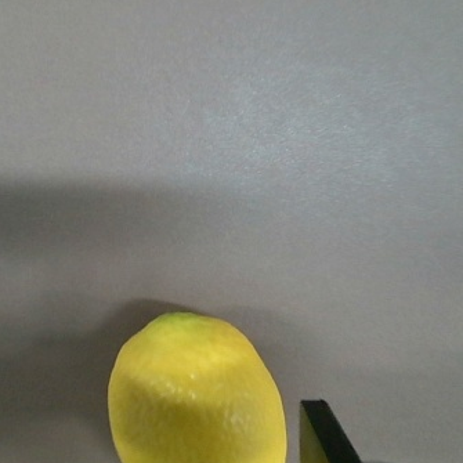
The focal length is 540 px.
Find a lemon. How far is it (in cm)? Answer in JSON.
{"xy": [195, 405], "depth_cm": 17.4}
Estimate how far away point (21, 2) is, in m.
0.214
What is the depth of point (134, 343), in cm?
19.3
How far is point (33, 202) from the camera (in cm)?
22.1
